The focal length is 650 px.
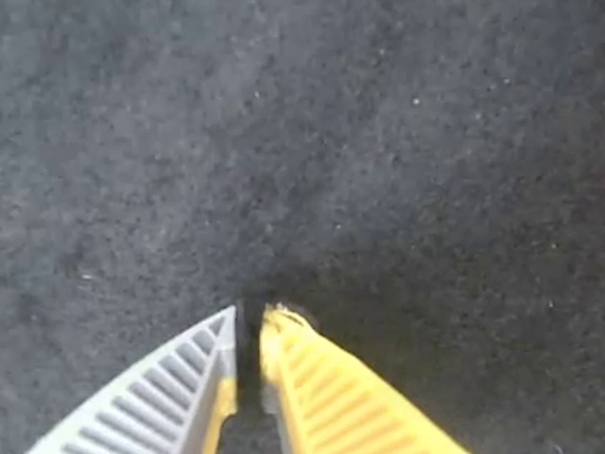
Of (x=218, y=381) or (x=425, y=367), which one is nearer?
(x=218, y=381)

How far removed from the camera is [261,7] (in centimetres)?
11.0

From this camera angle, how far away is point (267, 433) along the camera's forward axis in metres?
0.136

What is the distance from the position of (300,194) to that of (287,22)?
30 mm

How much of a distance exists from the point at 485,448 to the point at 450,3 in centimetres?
9.1

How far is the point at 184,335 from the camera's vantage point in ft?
0.374

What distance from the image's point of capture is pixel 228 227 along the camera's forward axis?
12.2cm

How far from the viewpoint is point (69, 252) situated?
4.82 inches

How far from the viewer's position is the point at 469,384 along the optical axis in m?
0.135

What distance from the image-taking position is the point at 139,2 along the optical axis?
0.109 metres

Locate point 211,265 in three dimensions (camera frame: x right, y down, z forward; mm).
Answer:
(-17, 7, 124)

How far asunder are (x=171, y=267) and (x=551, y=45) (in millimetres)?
79

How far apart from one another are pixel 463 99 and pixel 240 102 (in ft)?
0.130

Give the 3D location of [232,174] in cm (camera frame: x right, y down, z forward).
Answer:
(-1.3, -1.0, 11.9)

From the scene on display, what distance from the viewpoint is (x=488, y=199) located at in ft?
0.404

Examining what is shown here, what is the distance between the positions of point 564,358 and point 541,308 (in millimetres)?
13

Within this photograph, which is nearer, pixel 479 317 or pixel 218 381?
pixel 218 381

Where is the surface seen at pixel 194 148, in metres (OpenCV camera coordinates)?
(-0.020, -0.014, 0.117)

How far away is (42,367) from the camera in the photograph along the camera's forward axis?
13.0cm

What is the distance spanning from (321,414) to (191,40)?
2.57 inches
